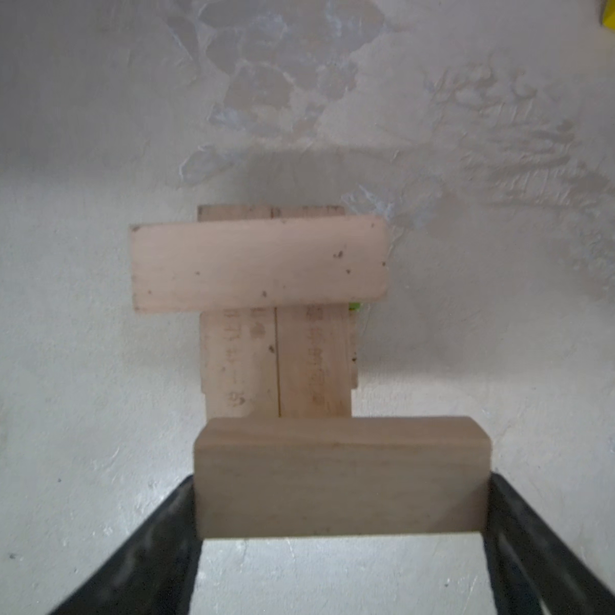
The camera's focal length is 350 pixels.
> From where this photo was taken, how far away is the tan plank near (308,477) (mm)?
86 millimeters
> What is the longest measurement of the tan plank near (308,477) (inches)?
2.9 inches
